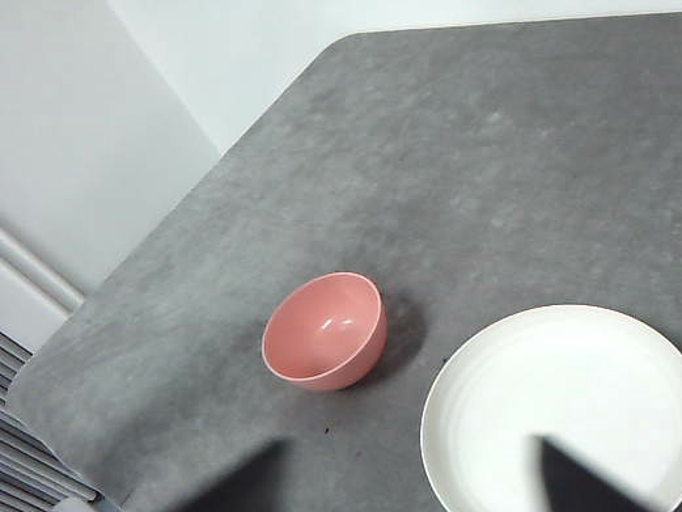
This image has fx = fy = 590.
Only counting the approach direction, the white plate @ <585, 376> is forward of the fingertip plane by 30.7 centimeters.
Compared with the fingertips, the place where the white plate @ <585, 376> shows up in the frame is higher.
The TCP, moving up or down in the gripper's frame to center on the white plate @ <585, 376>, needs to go 14.1 centimeters down.
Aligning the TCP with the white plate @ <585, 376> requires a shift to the right.
